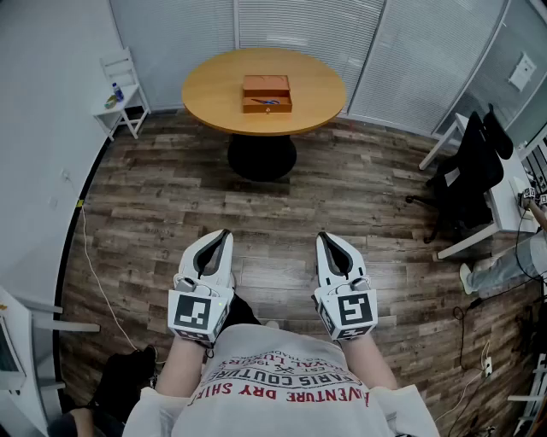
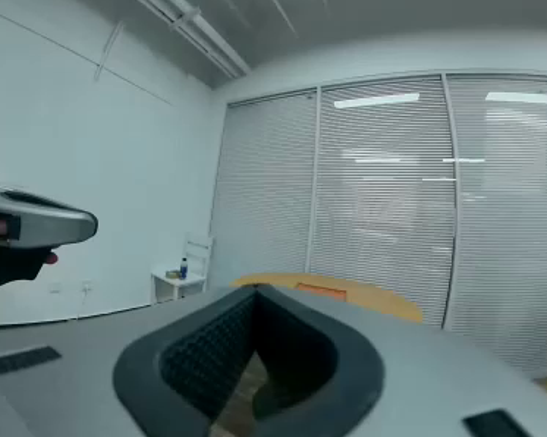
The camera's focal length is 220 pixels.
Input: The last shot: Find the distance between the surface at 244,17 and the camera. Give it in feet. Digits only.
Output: 7
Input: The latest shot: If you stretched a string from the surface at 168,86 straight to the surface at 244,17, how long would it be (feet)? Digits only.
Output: 4
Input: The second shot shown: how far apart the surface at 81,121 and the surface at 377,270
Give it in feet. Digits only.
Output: 9
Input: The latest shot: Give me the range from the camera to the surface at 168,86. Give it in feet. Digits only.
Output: 6
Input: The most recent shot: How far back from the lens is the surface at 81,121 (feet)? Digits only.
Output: 4
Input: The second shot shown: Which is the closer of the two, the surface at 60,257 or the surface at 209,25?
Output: surface at 60,257
